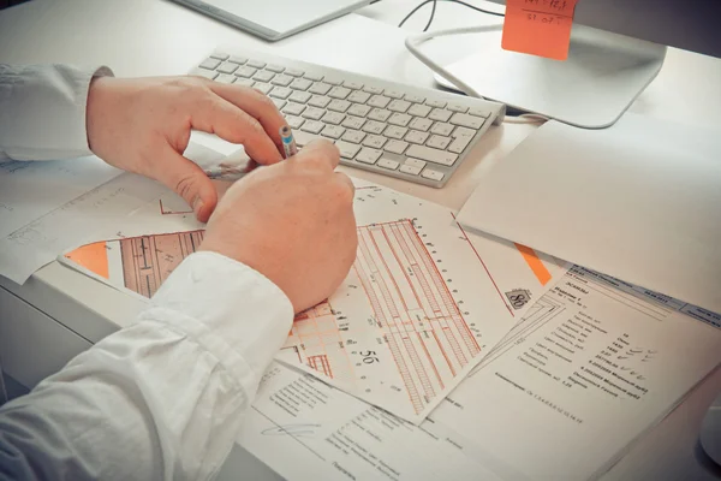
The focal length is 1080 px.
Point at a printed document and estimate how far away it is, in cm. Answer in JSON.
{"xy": [381, 297], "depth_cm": 77.2}
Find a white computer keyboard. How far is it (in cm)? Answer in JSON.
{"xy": [364, 114], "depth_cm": 93.6}
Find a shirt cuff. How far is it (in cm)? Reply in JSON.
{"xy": [225, 309], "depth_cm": 71.6}
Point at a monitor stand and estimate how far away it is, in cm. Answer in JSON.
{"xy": [566, 81], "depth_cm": 99.4}
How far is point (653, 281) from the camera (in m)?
0.769
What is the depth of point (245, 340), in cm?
71.0
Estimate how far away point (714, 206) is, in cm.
81.9
